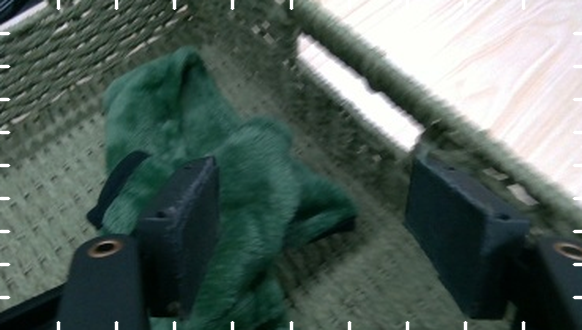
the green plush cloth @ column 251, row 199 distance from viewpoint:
165 mm
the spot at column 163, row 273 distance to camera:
71 mm
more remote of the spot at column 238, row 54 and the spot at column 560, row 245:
The spot at column 238, row 54
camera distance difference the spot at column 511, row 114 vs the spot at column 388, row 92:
120 mm
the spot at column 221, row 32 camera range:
265 mm
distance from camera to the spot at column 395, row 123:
257 mm
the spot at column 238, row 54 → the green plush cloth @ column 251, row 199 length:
145 mm
